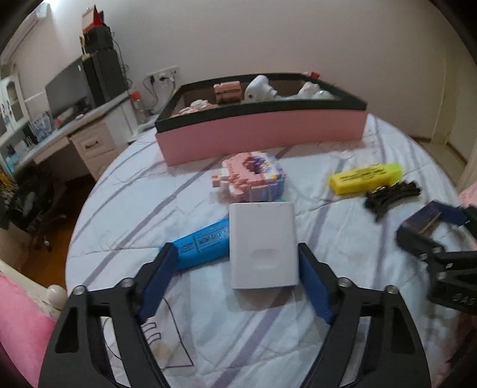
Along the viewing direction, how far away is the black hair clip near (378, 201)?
The black hair clip near (378, 201) sits about 12.7 centimeters away.
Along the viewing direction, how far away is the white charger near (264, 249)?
The white charger near (264, 249) sits about 9.5 centimeters away.
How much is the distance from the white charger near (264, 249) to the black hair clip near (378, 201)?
Best guess: 12.0 centimeters.
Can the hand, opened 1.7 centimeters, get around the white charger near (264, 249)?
no
